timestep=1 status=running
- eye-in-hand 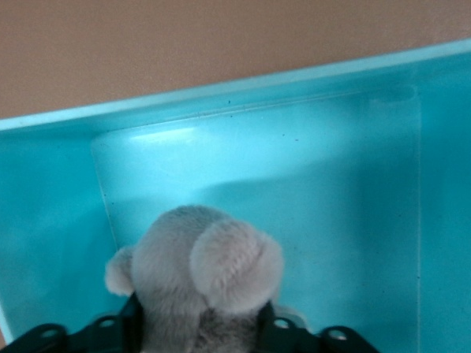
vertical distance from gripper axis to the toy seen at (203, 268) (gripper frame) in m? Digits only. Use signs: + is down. -0.035
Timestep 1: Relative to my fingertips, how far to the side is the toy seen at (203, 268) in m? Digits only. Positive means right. 0.003
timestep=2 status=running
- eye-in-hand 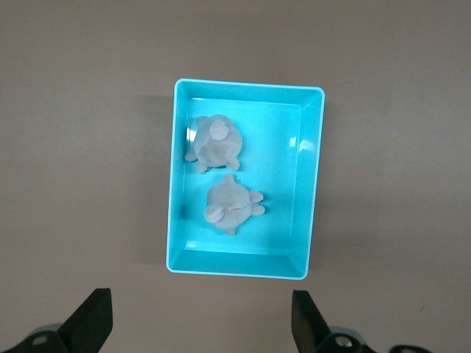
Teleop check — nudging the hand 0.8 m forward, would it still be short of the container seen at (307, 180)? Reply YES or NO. NO
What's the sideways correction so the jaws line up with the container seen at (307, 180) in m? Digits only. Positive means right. 0.162
